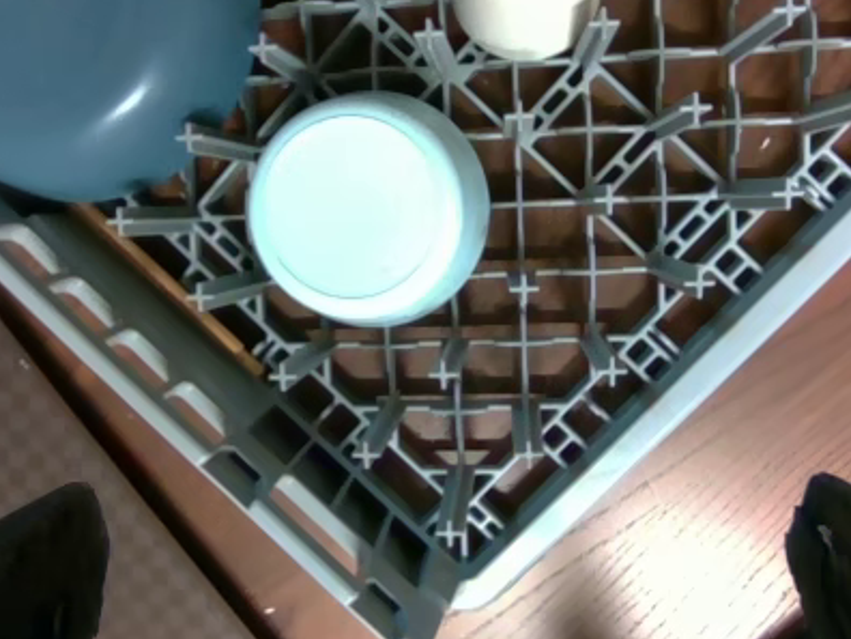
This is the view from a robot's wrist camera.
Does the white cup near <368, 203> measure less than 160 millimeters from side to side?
yes
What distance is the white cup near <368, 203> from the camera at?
309 millimeters
